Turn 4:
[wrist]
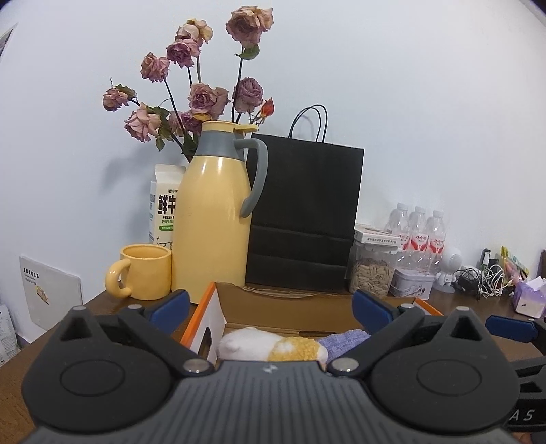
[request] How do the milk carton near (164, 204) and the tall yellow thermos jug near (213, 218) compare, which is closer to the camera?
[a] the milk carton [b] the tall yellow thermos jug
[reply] b
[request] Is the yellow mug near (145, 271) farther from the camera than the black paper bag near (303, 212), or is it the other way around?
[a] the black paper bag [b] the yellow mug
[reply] a
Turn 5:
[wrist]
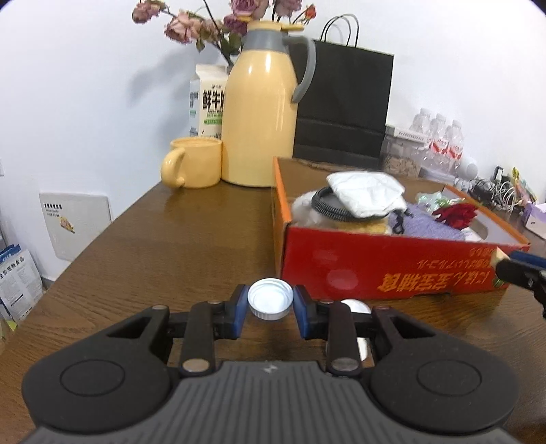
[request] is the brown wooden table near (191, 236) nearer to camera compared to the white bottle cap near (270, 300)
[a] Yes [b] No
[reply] b
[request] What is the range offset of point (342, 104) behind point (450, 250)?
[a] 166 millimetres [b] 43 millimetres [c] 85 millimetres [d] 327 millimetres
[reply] d
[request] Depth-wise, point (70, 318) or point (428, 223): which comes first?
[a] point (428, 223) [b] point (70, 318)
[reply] b
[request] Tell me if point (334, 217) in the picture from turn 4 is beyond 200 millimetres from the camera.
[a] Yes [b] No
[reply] a
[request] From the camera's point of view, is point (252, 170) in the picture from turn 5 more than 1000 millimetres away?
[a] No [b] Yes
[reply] a
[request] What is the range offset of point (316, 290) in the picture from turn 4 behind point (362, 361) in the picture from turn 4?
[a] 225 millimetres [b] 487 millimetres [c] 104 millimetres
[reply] b
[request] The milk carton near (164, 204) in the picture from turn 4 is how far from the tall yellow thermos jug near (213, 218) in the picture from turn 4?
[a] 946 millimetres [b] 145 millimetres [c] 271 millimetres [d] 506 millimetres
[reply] b
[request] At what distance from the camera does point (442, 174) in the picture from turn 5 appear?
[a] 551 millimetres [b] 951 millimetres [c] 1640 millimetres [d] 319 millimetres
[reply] a
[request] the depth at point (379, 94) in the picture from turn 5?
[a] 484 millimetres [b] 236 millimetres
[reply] a
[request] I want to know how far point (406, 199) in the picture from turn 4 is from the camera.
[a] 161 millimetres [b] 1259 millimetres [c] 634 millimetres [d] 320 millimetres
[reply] c
